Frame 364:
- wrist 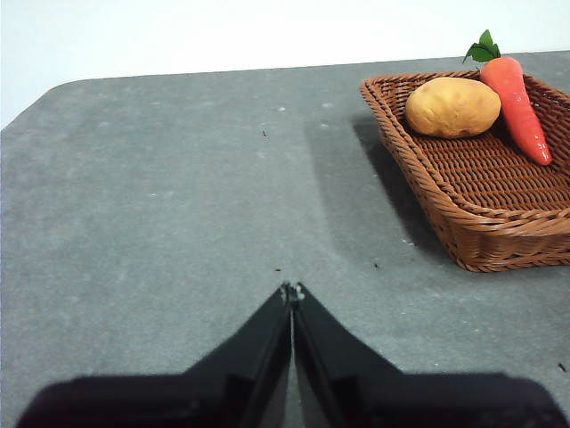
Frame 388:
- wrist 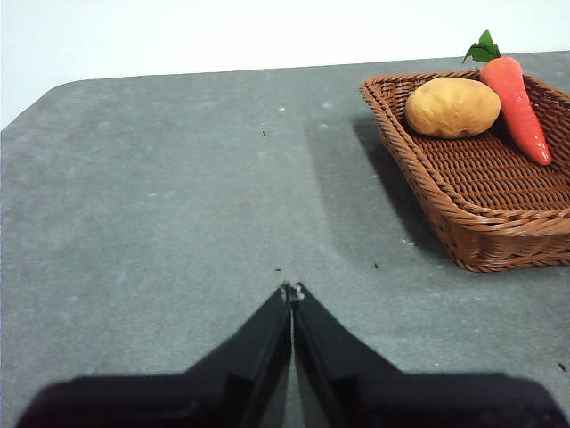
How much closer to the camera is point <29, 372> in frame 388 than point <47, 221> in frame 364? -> 119 millimeters
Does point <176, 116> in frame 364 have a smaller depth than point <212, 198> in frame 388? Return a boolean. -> False
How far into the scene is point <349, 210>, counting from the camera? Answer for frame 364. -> Approx. 355 millimeters
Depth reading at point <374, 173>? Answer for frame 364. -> Approx. 405 millimeters
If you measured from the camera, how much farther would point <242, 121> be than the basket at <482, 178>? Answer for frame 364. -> Approx. 151 millimeters
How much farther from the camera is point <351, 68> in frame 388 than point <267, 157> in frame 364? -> 249 millimeters
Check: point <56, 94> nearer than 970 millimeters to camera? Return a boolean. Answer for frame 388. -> True
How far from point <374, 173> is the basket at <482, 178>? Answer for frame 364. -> Approx. 97 millimeters
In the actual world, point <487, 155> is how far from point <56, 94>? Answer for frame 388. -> Approx. 623 millimeters
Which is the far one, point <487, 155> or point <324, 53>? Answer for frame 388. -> Point <324, 53>
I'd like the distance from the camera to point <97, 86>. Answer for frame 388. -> Approx. 659 millimeters
